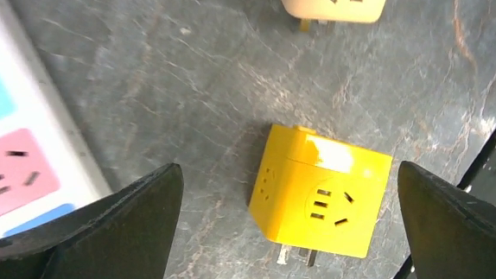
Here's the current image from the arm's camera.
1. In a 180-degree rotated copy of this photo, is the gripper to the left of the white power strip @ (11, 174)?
Yes.
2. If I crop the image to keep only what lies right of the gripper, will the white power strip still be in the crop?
No.
